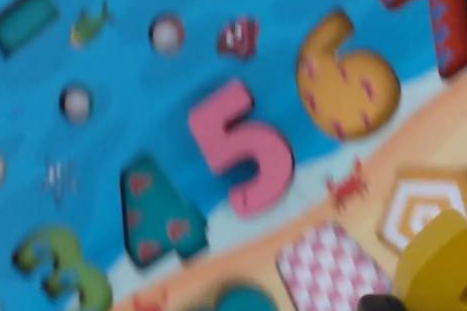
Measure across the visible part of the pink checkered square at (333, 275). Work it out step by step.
Real size ~ 3.0 cm
Edge pixels: (294, 305), (364, 253)
Size in pixels = sqrt((364 - 294)**2 + (305 - 253)**2) = 87 px
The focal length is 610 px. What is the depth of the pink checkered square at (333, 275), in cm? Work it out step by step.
Distance = focal length * real size / size in pixels = 610 * 3.0 / 87 = 21.0 cm
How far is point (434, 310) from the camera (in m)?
0.11
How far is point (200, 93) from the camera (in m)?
0.21
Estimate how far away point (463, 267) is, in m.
0.11
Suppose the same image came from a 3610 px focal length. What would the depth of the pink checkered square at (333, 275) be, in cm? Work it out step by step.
Distance = focal length * real size / size in pixels = 3610 * 3.0 / 87 = 124.5 cm
